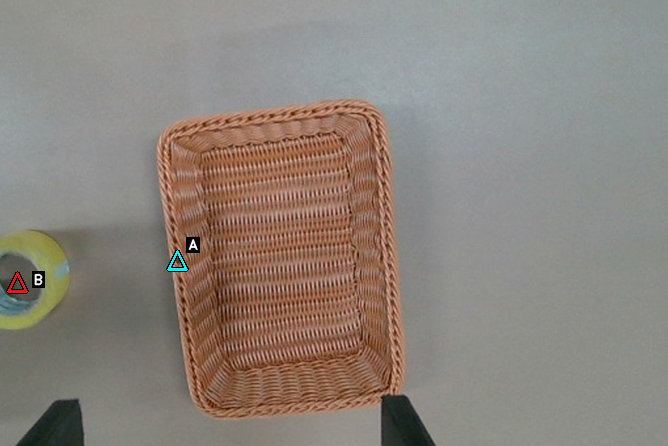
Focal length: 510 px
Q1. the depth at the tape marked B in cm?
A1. 62.7

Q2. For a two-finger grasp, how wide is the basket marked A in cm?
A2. 24.3

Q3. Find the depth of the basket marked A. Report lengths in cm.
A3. 55.4

